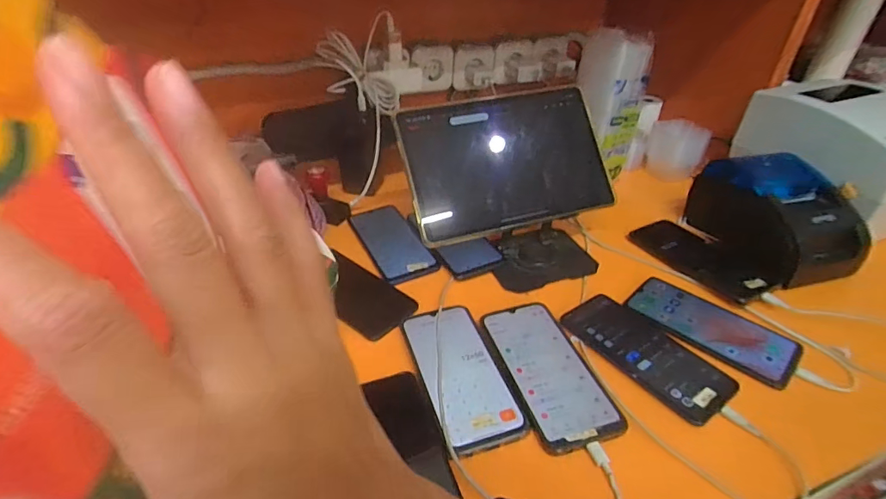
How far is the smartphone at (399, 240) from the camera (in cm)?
65.8
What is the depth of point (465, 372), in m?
0.469
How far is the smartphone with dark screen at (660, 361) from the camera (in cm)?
49.5
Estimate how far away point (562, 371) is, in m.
0.470
